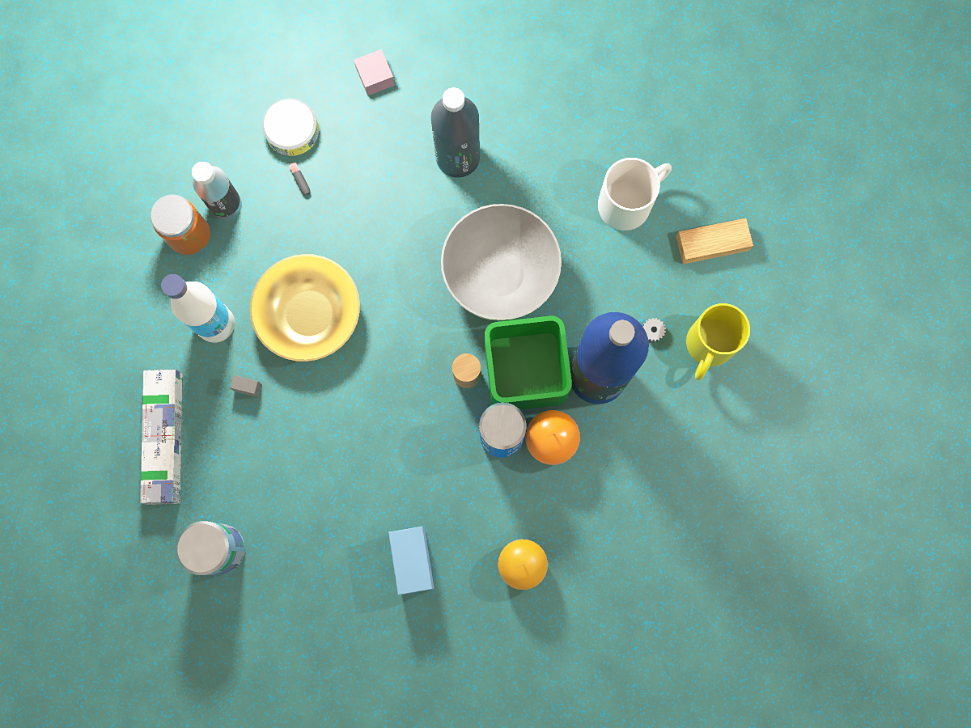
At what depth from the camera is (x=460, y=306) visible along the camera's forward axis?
167.7 centimetres

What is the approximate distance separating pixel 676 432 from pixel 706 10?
0.69 m

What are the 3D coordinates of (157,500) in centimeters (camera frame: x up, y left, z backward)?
(-19.9, 47.8, -158.6)

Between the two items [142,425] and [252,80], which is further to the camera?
[252,80]

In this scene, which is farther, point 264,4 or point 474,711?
point 264,4

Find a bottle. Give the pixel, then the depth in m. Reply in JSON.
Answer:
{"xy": [198, 308], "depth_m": 1.514}

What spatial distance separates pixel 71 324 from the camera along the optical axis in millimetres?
1674

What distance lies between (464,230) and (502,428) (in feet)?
1.07

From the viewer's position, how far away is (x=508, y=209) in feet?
5.38

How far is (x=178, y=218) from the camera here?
159.9cm

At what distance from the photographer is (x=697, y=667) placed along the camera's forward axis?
1.58 metres

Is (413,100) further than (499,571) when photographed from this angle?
Yes

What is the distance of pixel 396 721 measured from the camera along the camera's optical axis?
5.129 feet

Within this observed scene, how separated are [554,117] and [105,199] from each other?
28.37 inches

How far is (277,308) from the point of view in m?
1.67

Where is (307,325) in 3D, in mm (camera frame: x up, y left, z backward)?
(59, 272, -1668)

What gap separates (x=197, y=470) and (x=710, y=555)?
0.78 meters

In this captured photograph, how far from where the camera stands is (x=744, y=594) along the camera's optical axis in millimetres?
1595
